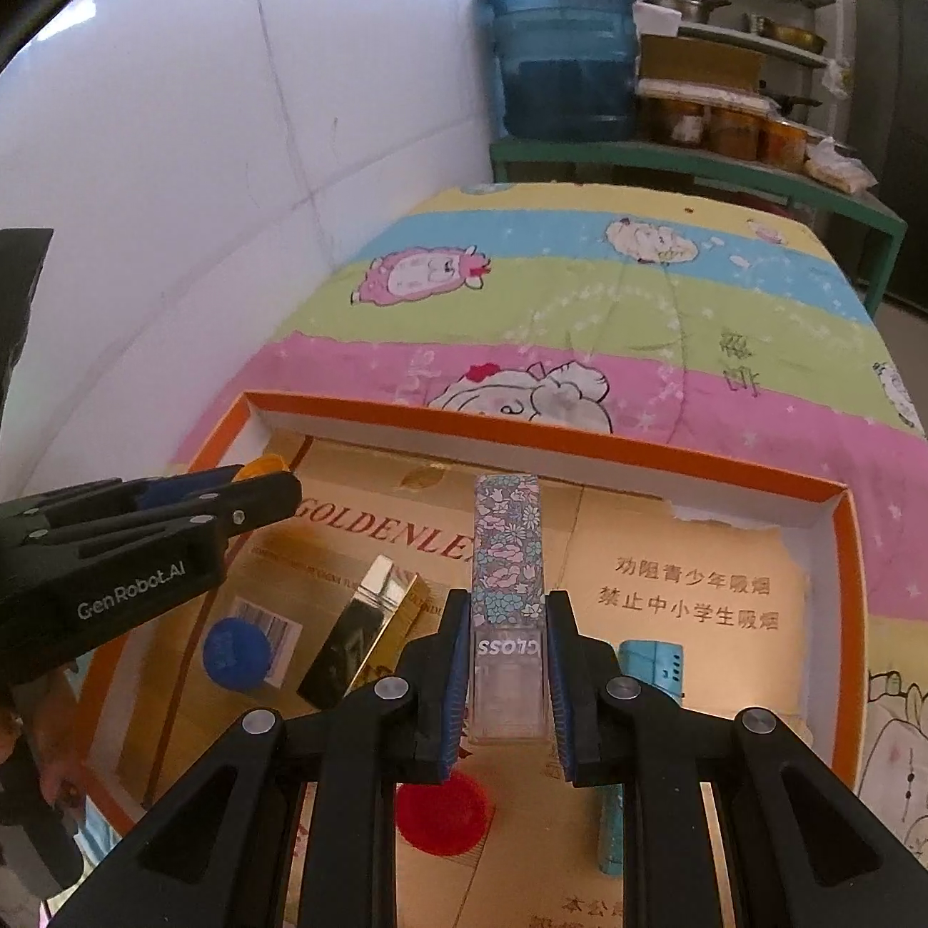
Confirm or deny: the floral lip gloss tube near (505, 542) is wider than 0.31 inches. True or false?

true

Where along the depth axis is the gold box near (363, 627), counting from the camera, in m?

0.139

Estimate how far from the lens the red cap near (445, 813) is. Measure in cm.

10.9

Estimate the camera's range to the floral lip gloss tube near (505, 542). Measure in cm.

12.4

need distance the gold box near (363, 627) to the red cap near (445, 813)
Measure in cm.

6.8

